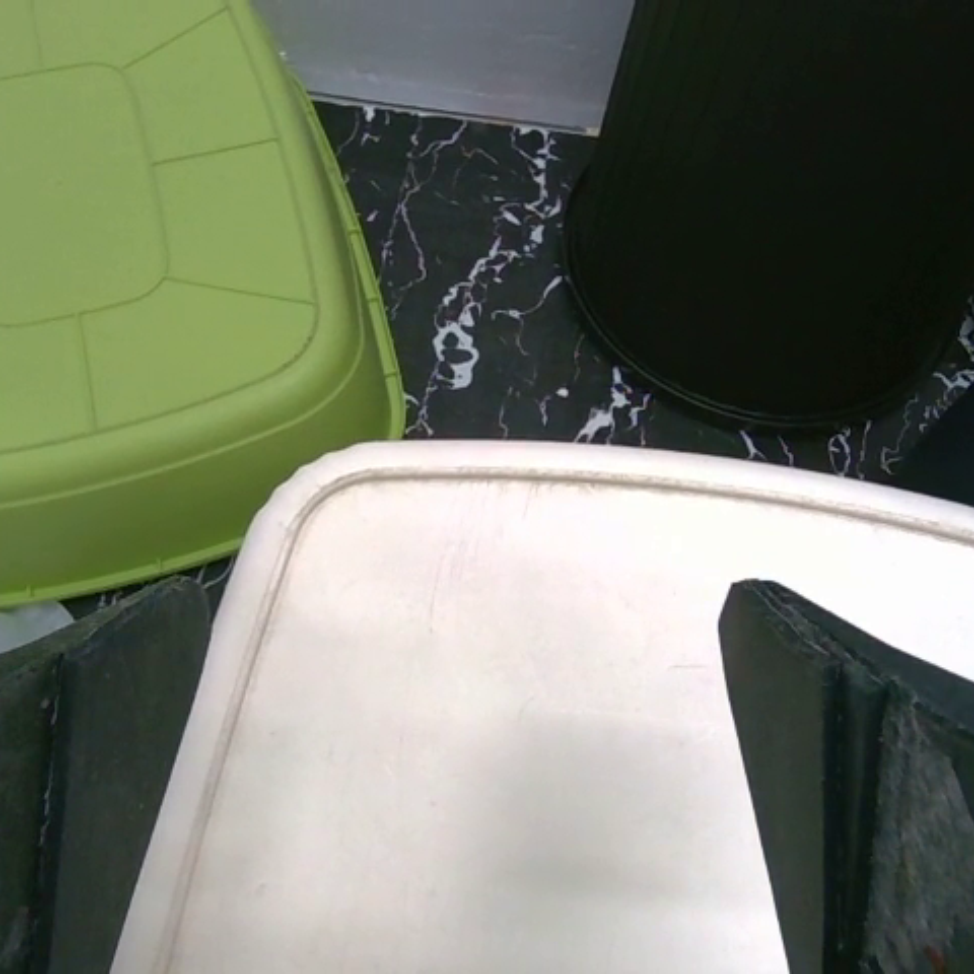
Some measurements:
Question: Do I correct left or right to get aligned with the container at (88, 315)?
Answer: left

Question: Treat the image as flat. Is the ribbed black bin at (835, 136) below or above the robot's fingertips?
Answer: above

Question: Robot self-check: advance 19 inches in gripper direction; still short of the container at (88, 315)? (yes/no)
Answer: no

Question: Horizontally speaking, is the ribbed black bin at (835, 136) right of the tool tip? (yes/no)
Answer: yes

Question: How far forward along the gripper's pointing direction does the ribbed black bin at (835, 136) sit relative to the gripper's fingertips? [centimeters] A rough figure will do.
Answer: approximately 23 centimeters

